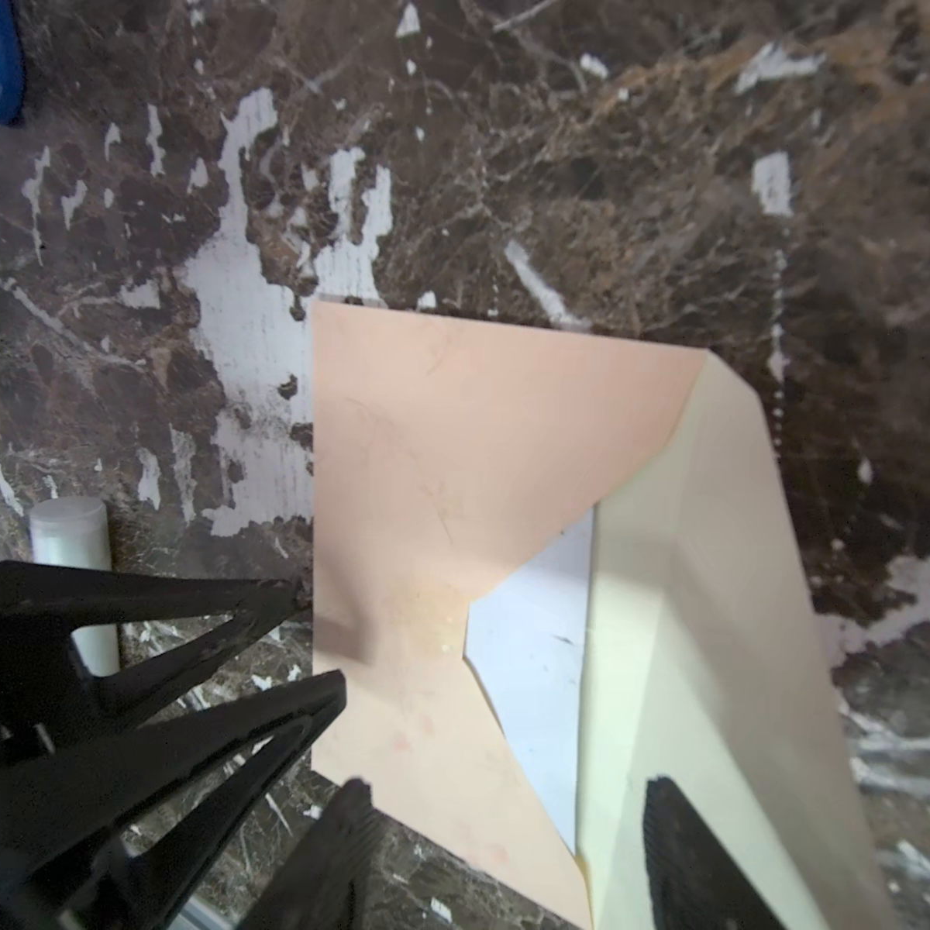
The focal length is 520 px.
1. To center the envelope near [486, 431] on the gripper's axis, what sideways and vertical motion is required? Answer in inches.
0.1 in left; 1.3 in up
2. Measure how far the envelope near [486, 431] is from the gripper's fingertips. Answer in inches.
2.9 in
